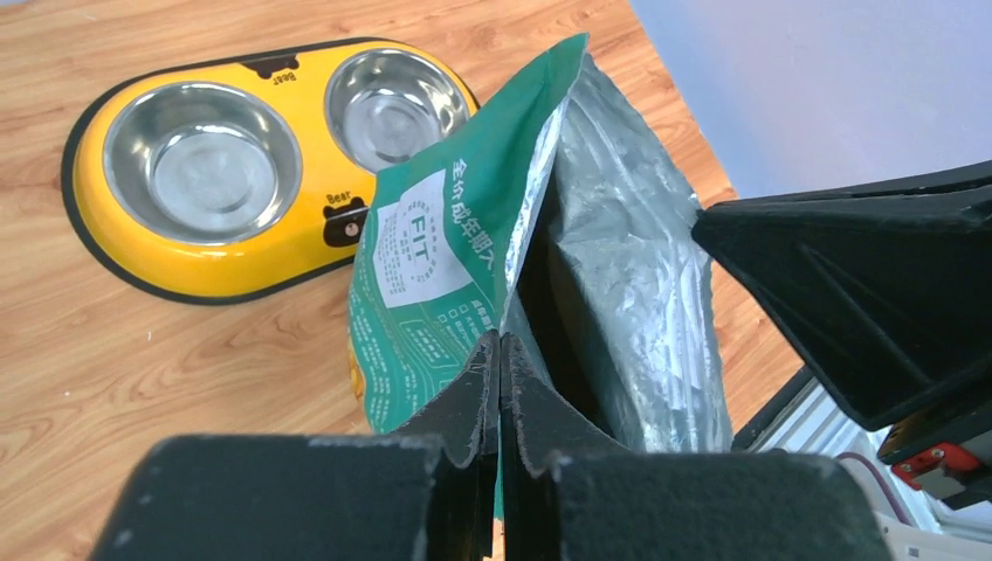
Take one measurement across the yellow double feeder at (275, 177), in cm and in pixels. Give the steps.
Actual size ~ 20.2 cm
Opposite edges: (253, 54), (294, 283)
Size in the image = sqrt((294 - 253)**2 + (283 - 54)**2) = 233 px
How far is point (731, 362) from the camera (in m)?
0.635
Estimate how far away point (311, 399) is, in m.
0.439
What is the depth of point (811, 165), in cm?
64.9
